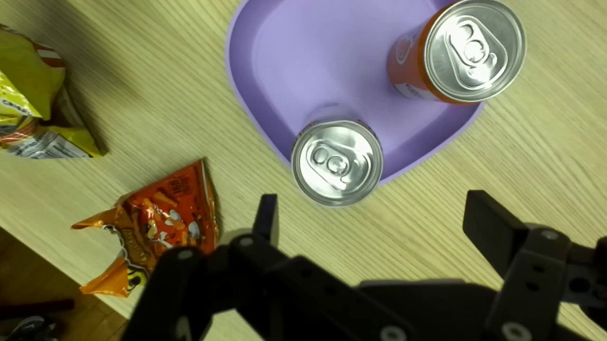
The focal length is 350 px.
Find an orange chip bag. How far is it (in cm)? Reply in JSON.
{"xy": [161, 218], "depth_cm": 29.2}
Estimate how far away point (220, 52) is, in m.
0.30
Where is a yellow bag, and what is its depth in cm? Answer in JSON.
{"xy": [43, 130], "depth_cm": 28.2}
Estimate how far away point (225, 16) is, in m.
0.29
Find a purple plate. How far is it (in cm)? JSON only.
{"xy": [308, 46], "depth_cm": 29.3}
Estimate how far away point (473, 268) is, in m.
0.33
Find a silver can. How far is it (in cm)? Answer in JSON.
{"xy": [335, 154], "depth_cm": 18.9}
